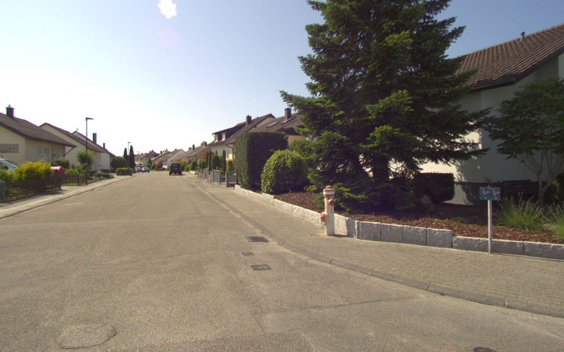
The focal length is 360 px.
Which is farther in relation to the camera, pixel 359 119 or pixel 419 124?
pixel 359 119

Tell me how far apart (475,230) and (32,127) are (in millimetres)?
44138

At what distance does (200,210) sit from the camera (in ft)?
40.3

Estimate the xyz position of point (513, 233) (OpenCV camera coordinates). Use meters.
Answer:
(4.22, 1.01, 6.86)

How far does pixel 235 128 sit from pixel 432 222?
6093cm

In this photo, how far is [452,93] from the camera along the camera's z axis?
9292 mm

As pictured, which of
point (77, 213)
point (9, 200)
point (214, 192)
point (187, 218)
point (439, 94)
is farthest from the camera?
point (214, 192)

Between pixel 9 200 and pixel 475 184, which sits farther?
pixel 9 200

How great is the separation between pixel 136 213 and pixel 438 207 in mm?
8934

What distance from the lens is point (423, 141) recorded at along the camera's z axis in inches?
340

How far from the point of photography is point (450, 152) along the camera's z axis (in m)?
10.3

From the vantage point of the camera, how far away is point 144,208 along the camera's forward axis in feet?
41.8

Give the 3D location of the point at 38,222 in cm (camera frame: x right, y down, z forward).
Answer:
(-667, 124, 954)

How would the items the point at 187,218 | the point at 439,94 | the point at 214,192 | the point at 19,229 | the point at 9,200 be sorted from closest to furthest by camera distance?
the point at 19,229, the point at 439,94, the point at 187,218, the point at 9,200, the point at 214,192

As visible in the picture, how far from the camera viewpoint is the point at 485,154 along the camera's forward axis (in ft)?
32.4

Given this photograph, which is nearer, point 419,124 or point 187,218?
point 419,124

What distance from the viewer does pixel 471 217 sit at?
8490 millimetres

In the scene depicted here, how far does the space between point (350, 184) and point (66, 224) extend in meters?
7.64

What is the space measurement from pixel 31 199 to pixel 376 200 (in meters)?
16.1

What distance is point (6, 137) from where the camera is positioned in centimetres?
2774

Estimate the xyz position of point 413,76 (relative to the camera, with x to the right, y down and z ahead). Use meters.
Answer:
(3.60, -2.67, 9.96)

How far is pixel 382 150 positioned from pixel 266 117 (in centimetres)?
4736

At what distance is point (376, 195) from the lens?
911cm
